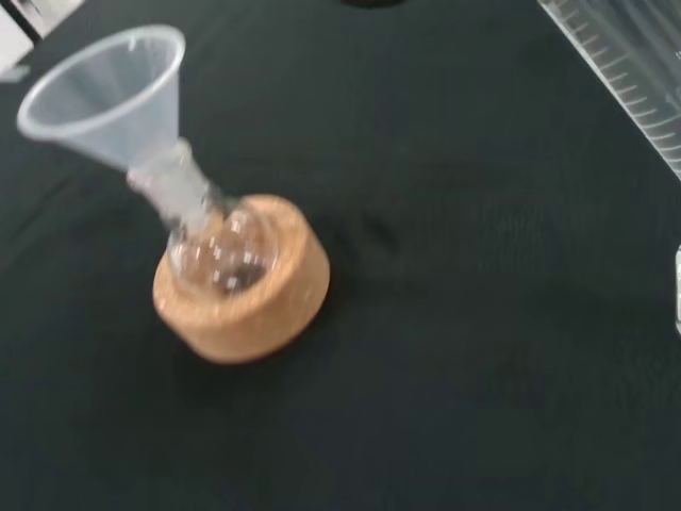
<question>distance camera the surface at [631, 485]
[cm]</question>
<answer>20.9 cm</answer>
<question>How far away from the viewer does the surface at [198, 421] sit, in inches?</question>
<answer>11.2 in</answer>
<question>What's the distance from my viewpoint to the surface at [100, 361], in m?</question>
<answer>0.329 m</answer>
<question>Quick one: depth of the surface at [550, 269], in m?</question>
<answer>0.271 m</answer>
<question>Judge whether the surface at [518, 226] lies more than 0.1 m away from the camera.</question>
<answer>yes</answer>
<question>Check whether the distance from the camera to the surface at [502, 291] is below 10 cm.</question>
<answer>no</answer>
